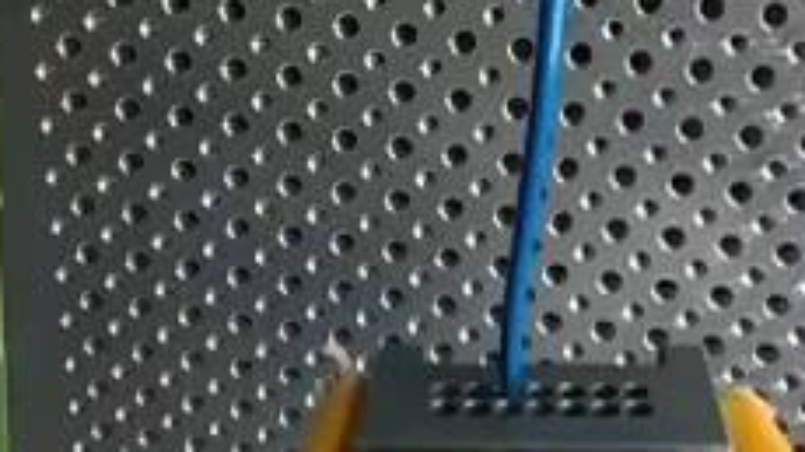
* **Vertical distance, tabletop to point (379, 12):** 0.0 centimetres
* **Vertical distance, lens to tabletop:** 34.9 centimetres
